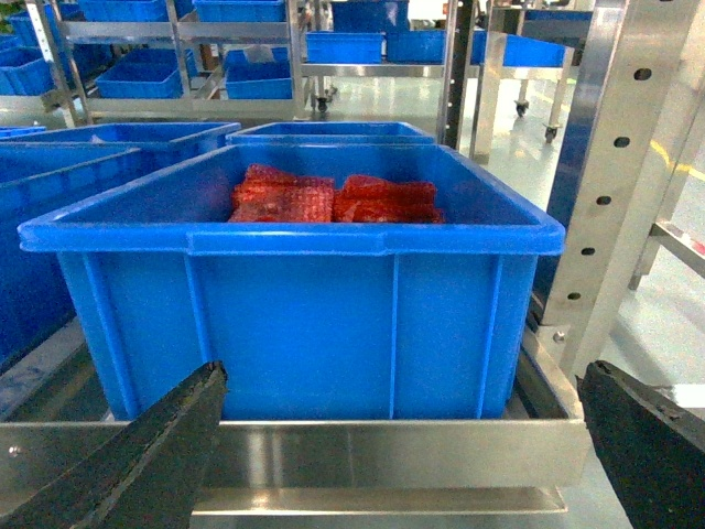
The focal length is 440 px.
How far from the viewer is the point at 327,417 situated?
0.340 meters

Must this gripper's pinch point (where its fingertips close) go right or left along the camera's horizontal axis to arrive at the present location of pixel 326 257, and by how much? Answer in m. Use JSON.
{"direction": "left", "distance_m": 0.030}

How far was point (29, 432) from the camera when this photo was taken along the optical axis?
1.070 ft

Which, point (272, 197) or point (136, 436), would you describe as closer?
point (136, 436)

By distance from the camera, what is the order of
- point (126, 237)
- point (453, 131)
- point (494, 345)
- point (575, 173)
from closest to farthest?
1. point (126, 237)
2. point (494, 345)
3. point (575, 173)
4. point (453, 131)

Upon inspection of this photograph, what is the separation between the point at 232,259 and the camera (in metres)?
0.281

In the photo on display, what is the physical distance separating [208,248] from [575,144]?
0.308 meters

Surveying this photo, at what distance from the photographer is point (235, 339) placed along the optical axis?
310mm

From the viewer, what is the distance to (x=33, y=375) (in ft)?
1.247

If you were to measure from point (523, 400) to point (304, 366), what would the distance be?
0.209 meters

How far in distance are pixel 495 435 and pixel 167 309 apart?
254 mm

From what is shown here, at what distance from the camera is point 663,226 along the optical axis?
3.493 ft

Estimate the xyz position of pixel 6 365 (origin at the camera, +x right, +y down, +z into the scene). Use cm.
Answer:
(-34.4, 9.1, 42.5)

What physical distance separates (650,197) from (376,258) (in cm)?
26.5

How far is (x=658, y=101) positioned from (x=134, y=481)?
40.3cm

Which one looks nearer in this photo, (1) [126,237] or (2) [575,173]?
(1) [126,237]

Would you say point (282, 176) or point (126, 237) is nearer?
point (126, 237)

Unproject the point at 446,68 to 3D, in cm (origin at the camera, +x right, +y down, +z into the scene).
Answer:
(18.5, -43.7, 94.5)

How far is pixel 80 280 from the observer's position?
11.58 inches

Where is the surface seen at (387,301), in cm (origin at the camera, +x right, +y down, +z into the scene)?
(1.8, 2.0, 29.4)

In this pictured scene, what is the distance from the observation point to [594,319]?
44.1cm

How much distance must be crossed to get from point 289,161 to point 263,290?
1.543ft

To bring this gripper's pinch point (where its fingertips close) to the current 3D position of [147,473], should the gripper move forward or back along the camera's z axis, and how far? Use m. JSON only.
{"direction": "back", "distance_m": 0.033}

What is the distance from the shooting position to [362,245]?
265 mm

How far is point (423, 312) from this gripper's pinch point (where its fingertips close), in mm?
201

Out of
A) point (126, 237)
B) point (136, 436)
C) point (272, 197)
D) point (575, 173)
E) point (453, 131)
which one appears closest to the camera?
point (136, 436)

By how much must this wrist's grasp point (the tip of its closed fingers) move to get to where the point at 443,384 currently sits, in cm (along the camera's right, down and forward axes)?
(5.3, 6.1, 22.7)
